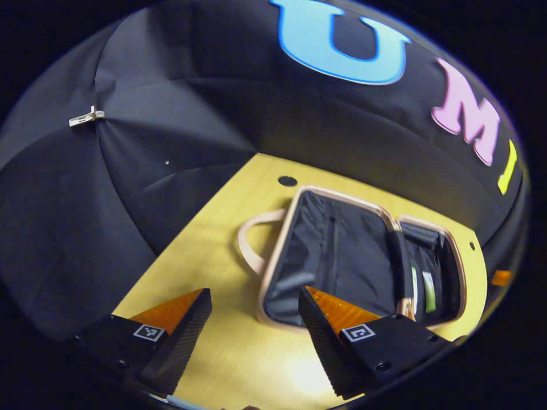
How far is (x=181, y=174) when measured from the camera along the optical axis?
51.3cm

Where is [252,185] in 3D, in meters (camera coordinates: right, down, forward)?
(-0.054, -0.058, 0.469)

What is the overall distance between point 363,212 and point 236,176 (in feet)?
1.117

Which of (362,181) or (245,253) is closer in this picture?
(245,253)

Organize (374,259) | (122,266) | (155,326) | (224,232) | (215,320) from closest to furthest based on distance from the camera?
1. (155,326)
2. (215,320)
3. (374,259)
4. (224,232)
5. (122,266)

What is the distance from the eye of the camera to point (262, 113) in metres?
0.438

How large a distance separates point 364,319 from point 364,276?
203 mm

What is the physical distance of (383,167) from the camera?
468mm

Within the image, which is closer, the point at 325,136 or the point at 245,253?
the point at 245,253

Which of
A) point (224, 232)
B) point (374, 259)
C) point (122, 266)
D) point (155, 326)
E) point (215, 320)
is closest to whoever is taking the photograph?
point (155, 326)

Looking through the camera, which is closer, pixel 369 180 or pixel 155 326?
pixel 155 326

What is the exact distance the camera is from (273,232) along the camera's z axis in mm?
352

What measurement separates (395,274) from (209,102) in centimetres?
63.2

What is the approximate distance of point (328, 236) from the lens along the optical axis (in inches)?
12.25

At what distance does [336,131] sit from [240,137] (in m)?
0.286

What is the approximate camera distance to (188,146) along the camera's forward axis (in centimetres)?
47.0

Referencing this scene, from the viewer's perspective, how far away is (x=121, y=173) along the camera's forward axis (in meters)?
0.367

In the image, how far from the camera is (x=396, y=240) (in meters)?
0.299

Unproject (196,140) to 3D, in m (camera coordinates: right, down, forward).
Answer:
(-0.222, -0.218, 0.470)

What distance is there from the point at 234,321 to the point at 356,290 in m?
0.190

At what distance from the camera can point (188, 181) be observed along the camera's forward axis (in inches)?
21.10

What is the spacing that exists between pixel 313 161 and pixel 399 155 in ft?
0.892

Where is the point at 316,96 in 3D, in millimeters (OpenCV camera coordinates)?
(109, -291, 355)
